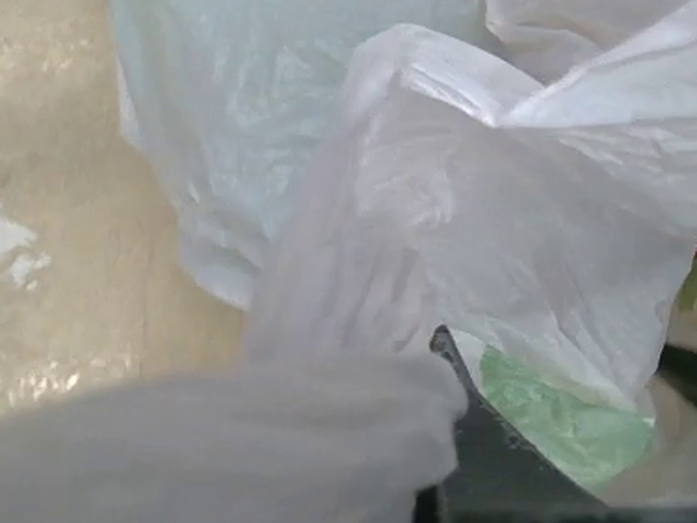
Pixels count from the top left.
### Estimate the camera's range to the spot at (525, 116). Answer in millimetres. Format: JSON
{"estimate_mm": 160}

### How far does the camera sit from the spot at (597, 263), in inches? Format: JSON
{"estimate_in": 6.6}

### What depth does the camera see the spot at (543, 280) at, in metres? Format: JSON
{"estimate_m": 0.167}

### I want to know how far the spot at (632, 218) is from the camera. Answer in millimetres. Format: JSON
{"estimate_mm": 167}

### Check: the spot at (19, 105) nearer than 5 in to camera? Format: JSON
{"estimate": false}

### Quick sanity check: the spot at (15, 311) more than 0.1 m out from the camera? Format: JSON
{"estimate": true}

